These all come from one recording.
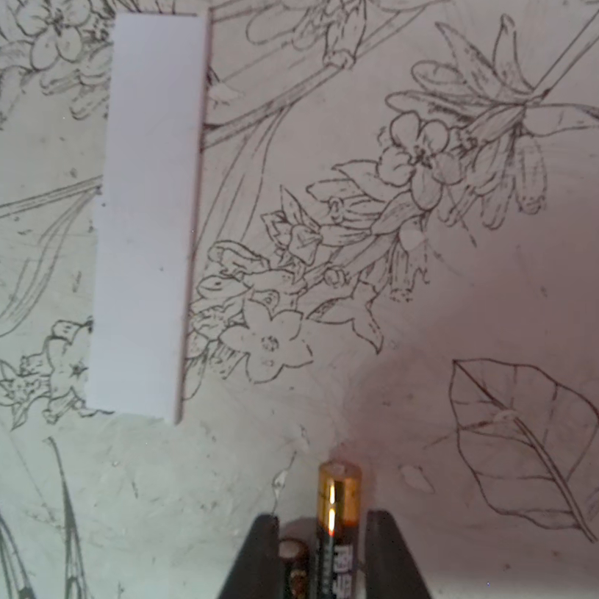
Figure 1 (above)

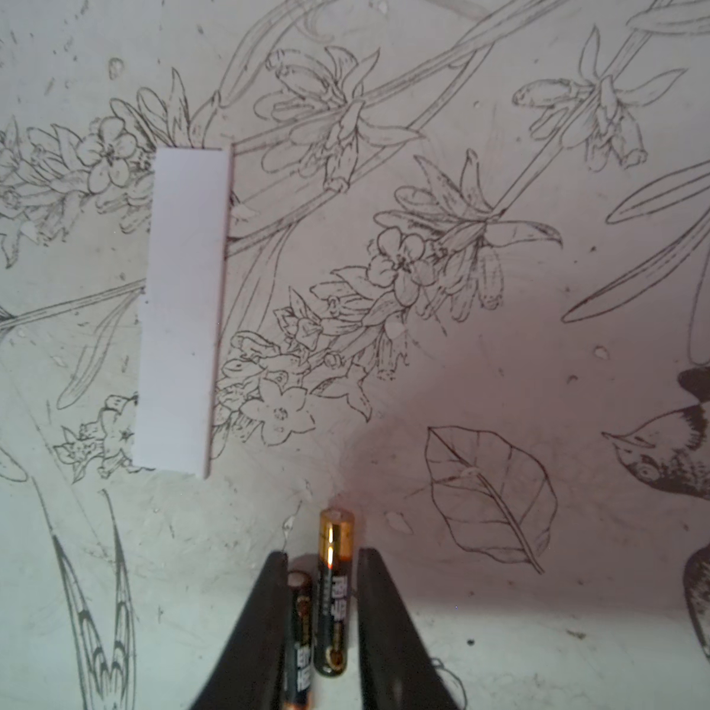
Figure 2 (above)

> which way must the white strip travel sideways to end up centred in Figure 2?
Right.
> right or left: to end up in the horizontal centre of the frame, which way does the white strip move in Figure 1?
Right.
